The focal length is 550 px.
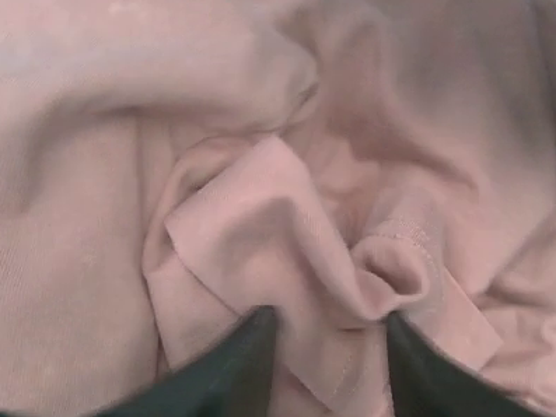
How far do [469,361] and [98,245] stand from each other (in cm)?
12.0

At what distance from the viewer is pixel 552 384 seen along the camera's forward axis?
0.618ft

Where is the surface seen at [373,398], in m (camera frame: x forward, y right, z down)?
(0.166, 0.030, 0.059)

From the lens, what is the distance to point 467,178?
0.170 m

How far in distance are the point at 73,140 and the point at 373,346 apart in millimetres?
101

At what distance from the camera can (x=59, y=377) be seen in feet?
0.432

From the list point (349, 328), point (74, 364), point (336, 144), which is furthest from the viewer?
point (336, 144)

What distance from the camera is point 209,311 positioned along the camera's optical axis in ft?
0.478

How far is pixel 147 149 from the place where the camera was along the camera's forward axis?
0.508 ft

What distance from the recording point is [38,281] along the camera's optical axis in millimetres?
134

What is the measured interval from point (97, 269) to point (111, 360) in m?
0.023

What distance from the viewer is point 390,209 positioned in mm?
171

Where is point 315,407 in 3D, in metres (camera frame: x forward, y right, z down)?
(0.162, 0.011, 0.061)

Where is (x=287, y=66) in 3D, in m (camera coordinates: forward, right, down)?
(0.164, 0.003, -0.041)

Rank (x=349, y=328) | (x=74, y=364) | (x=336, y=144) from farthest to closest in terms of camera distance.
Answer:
(x=336, y=144)
(x=349, y=328)
(x=74, y=364)

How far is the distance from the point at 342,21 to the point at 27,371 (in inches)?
5.45

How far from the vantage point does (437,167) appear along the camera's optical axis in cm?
17.4

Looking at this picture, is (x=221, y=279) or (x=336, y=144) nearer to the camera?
(x=221, y=279)

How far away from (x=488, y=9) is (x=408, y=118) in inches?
2.02

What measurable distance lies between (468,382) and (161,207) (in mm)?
96

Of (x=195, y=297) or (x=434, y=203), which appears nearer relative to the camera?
(x=195, y=297)

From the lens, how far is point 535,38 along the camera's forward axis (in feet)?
0.616

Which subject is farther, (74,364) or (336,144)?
(336,144)
